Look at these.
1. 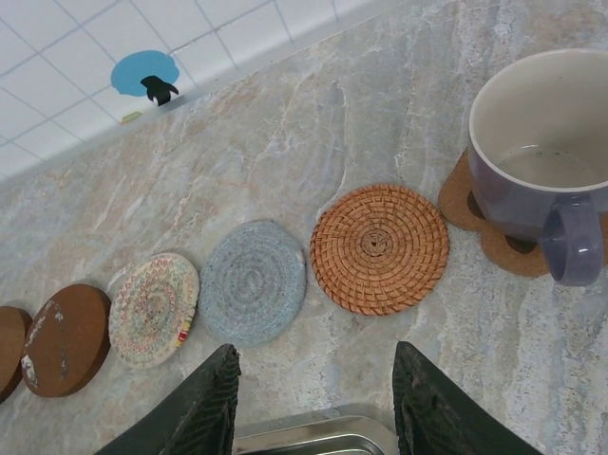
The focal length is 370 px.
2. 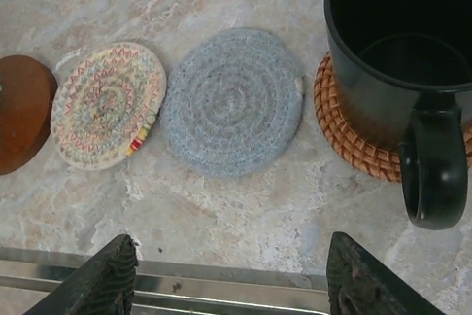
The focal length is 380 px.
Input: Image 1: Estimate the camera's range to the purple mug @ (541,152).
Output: 26.0 cm
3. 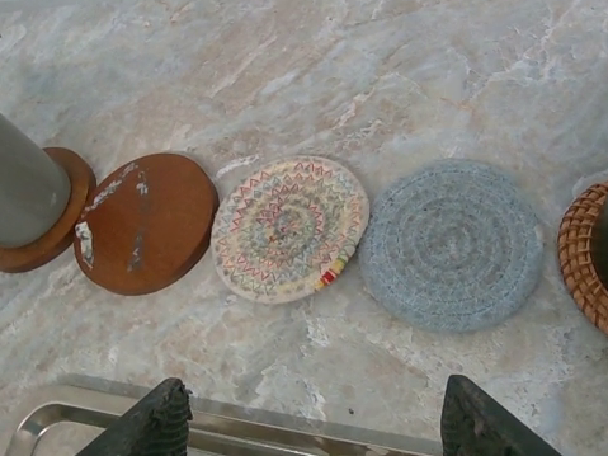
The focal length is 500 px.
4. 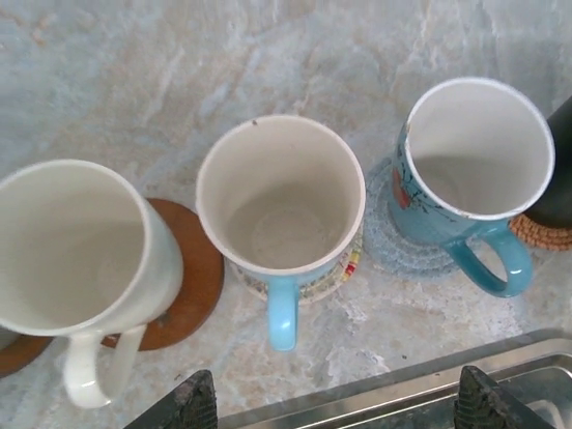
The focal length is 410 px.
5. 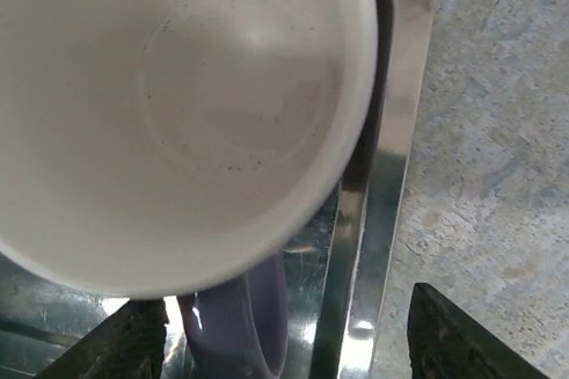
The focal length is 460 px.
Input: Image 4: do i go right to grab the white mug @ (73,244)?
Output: No
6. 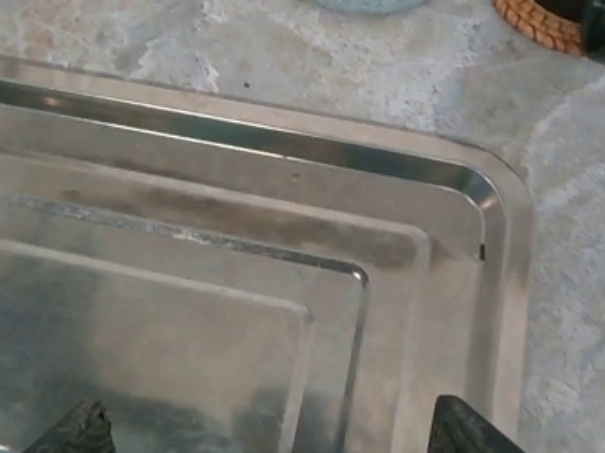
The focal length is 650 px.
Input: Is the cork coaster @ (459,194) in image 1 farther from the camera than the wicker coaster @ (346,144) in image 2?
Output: Yes
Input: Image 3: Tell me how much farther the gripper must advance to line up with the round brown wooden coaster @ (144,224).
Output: 24.0 cm
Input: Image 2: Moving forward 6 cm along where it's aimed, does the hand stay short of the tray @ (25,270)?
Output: Yes
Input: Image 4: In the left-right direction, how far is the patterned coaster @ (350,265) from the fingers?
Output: Right by 1.2 cm
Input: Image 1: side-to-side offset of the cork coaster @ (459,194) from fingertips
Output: Right by 11.0 cm
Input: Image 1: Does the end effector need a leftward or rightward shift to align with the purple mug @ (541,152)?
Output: Right
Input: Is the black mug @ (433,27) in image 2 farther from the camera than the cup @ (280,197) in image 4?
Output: No
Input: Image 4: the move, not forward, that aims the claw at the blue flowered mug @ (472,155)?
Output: Right by 9.1 cm / up by 0.6 cm
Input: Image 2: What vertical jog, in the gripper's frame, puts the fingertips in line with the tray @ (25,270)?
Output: Down by 14.3 cm
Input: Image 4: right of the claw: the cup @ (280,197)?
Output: No
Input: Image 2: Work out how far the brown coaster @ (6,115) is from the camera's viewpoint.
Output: 32.3 cm
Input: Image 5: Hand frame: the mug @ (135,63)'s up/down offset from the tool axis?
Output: Up by 3.5 cm
